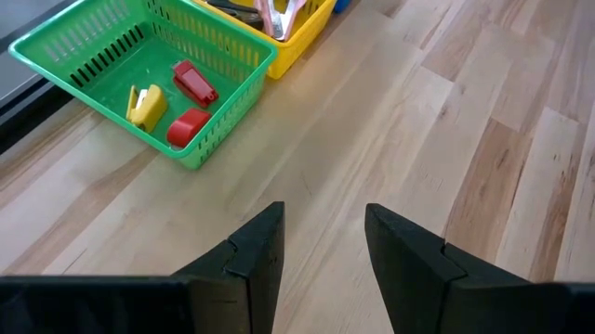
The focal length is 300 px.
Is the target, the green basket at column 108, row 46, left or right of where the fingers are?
left

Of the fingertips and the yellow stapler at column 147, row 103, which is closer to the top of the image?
The yellow stapler at column 147, row 103 is nearer the top of the image than the fingertips.

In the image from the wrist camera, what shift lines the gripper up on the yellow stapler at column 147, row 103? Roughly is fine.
Shift it 0.13 m left and 0.02 m up.

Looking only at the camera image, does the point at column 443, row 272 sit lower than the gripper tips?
Yes.

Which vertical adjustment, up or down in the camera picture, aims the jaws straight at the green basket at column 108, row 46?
Go up to aim at the green basket at column 108, row 46.

